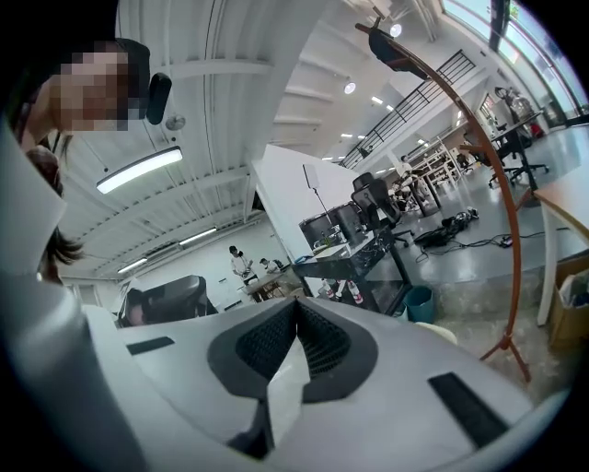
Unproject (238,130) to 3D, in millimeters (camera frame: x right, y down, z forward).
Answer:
(-898, -1547, 1788)

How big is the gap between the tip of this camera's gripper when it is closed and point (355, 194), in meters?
2.10

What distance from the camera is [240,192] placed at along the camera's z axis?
11.795 feet

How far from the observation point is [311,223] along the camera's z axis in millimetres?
2587

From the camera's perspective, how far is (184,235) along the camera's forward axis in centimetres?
359.3

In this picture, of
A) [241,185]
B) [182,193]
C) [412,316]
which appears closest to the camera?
[412,316]

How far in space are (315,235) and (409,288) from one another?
5.809 ft

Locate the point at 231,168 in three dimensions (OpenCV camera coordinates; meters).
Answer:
(-1.324, -1.258, 2.528)

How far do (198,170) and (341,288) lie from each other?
9.432 ft

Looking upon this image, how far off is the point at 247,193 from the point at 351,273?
3.17m

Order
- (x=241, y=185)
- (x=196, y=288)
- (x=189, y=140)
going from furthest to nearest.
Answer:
(x=241, y=185), (x=189, y=140), (x=196, y=288)

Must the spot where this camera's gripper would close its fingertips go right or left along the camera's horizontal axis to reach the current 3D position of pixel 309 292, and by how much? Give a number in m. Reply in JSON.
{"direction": "right", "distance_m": 0.164}

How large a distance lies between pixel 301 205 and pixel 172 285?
2.61 meters

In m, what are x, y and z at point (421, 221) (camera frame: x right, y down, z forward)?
(2.438, -0.169, 2.167)

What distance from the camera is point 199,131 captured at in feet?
4.65

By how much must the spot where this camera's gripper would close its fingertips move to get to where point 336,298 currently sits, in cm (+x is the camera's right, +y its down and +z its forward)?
(42.8, 67.0, 125.9)

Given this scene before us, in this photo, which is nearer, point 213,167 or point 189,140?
point 189,140

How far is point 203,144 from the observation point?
1.66 m

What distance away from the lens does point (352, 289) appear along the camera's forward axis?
1.08m

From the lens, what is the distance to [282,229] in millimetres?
2194

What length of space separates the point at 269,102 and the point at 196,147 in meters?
1.24

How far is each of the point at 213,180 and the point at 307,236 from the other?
2125 millimetres

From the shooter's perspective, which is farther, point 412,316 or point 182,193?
point 182,193

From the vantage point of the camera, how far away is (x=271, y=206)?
2.25 m

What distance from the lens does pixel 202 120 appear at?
1301mm

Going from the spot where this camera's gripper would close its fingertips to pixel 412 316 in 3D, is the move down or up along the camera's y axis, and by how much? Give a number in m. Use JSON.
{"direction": "down", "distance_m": 0.604}

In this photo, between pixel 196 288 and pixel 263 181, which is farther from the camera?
pixel 263 181
